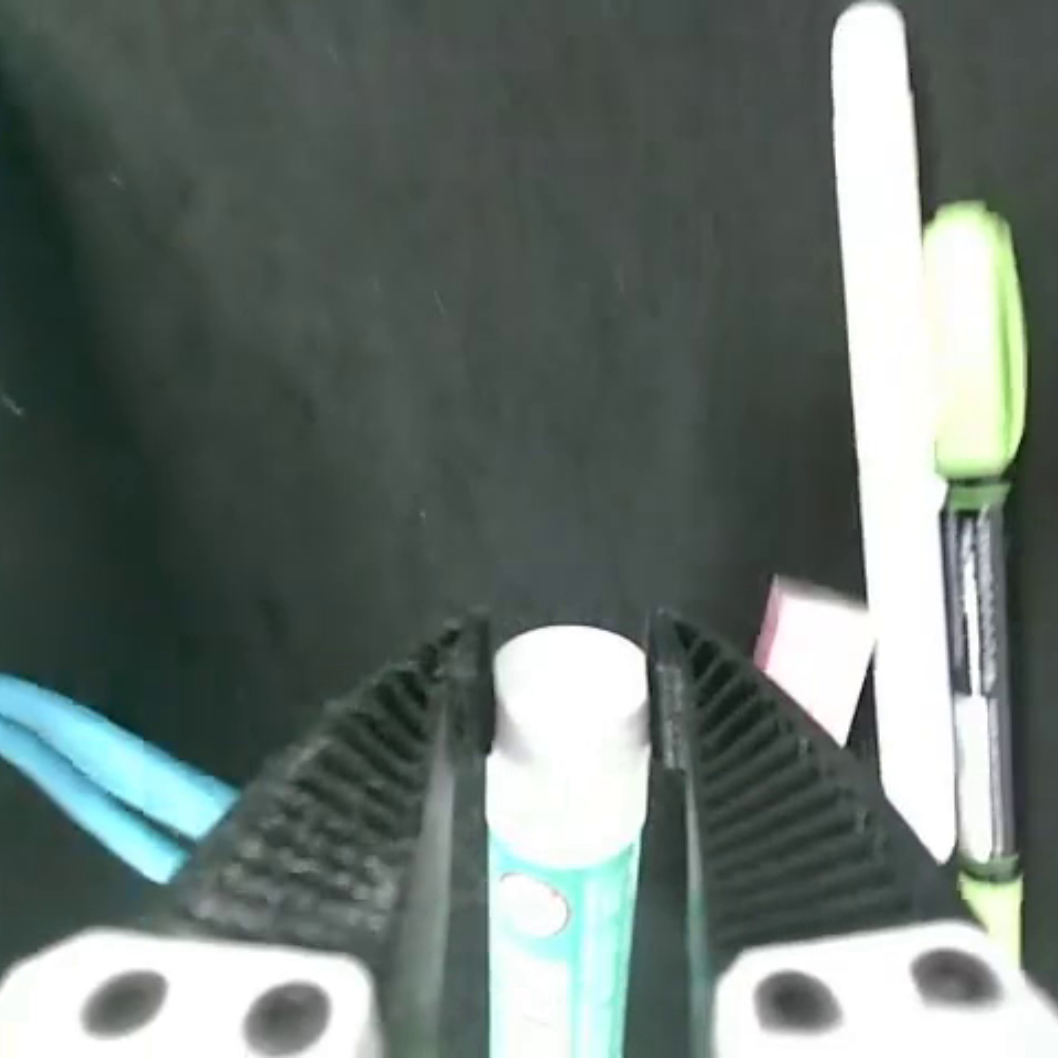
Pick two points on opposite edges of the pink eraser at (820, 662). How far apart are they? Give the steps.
True size ≈ 1.9 cm
Edge pixels: (756, 644), (864, 675)
Apparent size = √((864 - 756)² + (675 - 644)²) = 112 px
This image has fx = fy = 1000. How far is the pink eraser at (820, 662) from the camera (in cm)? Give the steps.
Depth = focal length × true size / apparent size = 1000 × 1.9 / 112 = 17.0 cm
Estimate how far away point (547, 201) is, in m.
0.17
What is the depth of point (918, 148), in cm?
16.4
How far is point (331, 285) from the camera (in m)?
0.17
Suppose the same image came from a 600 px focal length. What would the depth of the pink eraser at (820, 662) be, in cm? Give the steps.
Depth = focal length × true size / apparent size = 600 × 1.9 / 112 = 10.2 cm
